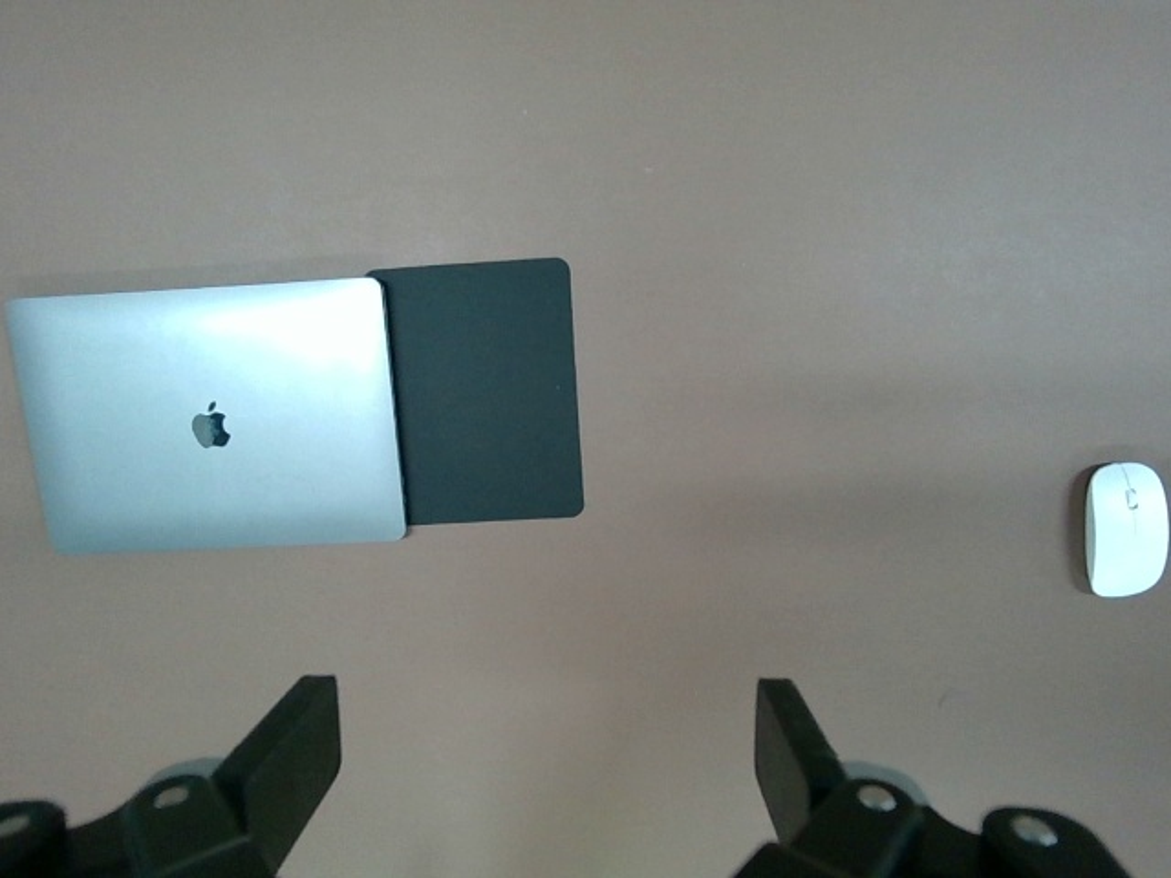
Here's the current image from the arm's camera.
> narrower than 50 centimetres, the silver laptop at (222, 416)? True or false?
true
> Please, the length of the silver laptop at (222, 416)? I need it in cm.
My estimate is 30.0 centimetres.
